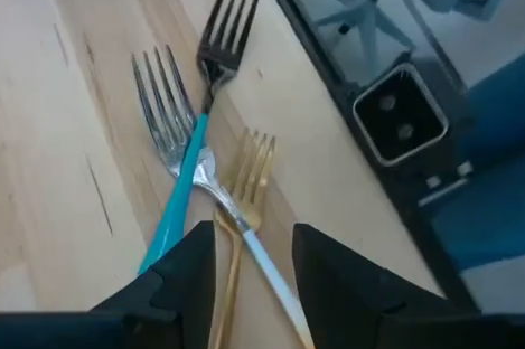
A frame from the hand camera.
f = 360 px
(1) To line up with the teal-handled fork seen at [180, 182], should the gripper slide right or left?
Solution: Left
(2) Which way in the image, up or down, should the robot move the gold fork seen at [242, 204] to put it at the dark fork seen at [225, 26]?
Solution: Up
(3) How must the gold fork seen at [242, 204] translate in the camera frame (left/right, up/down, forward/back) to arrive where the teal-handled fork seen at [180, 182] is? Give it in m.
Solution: 0.029 metres to the left, then 0.011 metres up, then 0.009 metres back
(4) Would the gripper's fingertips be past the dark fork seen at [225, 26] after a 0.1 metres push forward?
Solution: No
